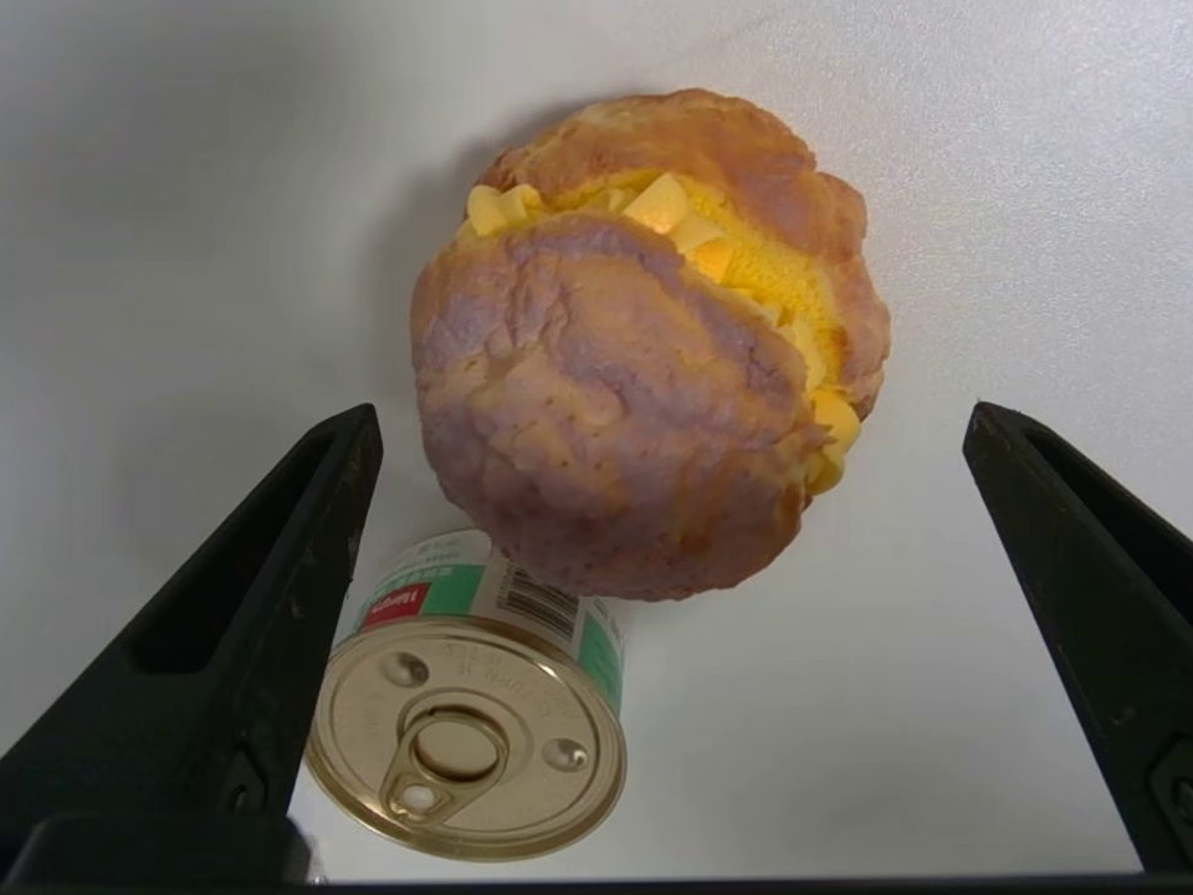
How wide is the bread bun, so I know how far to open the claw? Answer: 2.6 inches
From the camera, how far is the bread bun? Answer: 3.9 inches
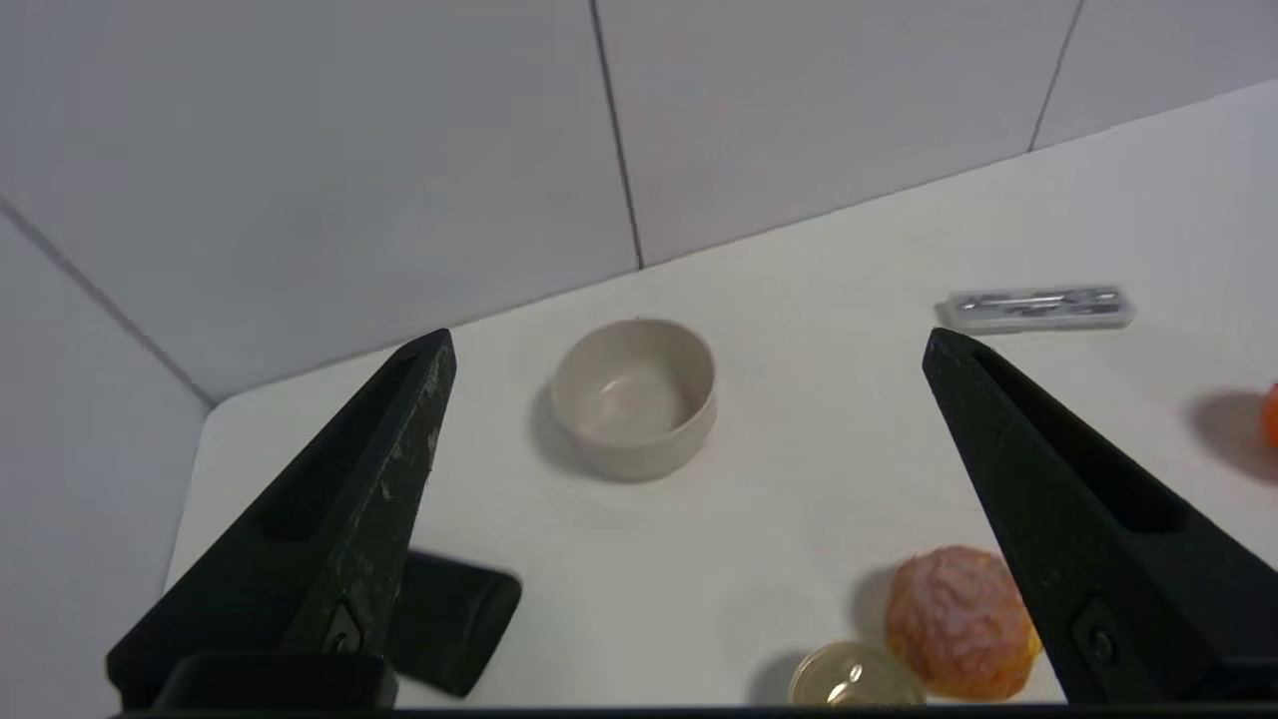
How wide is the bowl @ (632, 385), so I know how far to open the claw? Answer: 4.5 inches
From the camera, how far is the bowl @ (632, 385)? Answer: 19.4 inches
